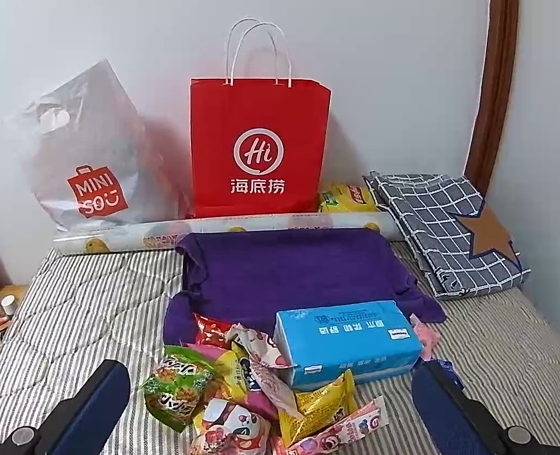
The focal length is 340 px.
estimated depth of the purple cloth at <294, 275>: 52.7 centimetres.
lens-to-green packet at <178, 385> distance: 26.7 centimetres.
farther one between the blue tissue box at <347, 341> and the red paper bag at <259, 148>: The red paper bag.
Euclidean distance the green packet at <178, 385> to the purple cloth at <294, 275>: 29.1 centimetres.
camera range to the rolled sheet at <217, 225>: 56.1 centimetres.
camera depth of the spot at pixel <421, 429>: 30.0 centimetres.
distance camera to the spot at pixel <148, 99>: 59.1 centimetres.
